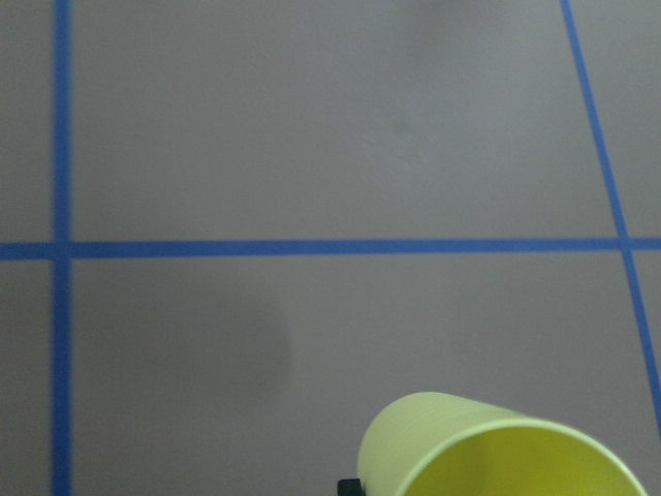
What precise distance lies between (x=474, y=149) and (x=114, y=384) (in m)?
0.291

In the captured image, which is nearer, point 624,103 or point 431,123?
point 431,123

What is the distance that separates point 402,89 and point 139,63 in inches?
7.23

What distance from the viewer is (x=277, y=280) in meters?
0.302

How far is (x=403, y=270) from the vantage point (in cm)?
32.5

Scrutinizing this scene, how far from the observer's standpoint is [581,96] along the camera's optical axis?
403 mm

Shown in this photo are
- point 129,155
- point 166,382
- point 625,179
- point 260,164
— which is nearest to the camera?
point 166,382

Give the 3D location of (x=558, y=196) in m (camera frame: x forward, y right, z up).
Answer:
(0.373, 0.176, 0.042)

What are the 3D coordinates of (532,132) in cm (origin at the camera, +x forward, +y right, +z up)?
(38.1, 16.0, 9.4)

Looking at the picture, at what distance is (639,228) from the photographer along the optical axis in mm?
386

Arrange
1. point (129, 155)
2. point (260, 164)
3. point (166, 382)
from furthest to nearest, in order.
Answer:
1. point (260, 164)
2. point (129, 155)
3. point (166, 382)

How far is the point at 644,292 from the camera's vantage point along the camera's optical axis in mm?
372

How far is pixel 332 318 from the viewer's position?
305mm

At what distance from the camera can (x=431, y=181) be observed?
348mm

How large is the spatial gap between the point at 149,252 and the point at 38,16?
16.7 centimetres

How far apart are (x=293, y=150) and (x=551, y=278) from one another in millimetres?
209

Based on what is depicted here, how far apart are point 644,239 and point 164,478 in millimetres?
388

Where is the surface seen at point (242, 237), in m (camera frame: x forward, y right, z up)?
(0.304, -0.056, 0.009)

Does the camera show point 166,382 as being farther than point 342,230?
No

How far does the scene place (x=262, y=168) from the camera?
1.042 feet

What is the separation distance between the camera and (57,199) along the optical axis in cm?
27.7

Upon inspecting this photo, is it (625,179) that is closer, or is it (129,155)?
(129,155)

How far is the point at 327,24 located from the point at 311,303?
20.8cm
